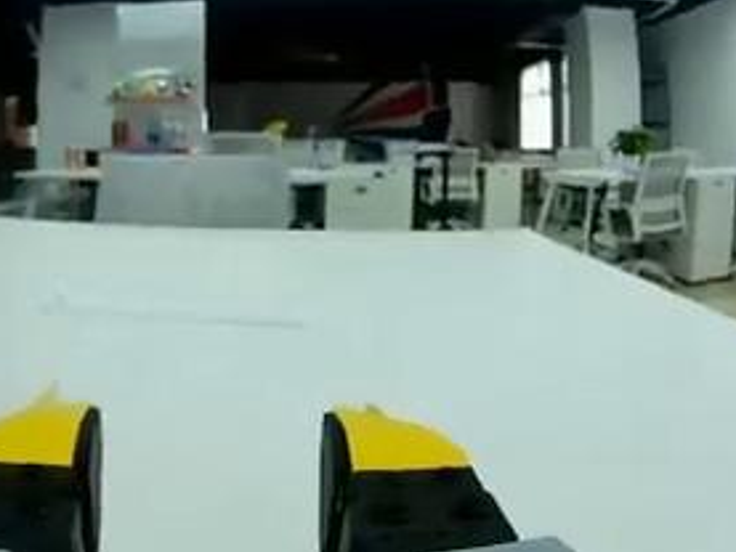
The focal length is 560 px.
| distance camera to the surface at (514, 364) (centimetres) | 44.7 |
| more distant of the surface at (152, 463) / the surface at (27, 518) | surface at (152, 463) |
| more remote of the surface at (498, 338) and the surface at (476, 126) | surface at (476, 126) |
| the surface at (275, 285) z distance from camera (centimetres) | 67.4 |
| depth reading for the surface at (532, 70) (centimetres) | 548.6 |
